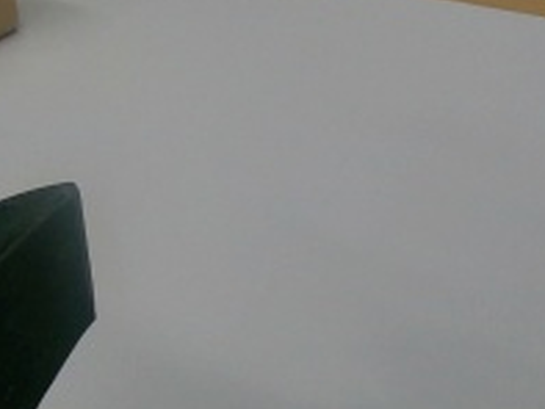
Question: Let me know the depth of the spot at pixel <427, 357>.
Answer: The camera is 18.6 cm from the spot at pixel <427, 357>.

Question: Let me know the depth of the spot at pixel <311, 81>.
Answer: The camera is 31.5 cm from the spot at pixel <311, 81>.

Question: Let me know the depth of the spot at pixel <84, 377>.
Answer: The camera is 19.0 cm from the spot at pixel <84, 377>.

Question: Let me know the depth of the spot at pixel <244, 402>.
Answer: The camera is 18.0 cm from the spot at pixel <244, 402>.

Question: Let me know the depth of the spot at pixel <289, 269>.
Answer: The camera is 21.8 cm from the spot at pixel <289, 269>.

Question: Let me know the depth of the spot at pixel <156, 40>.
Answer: The camera is 35.8 cm from the spot at pixel <156, 40>.

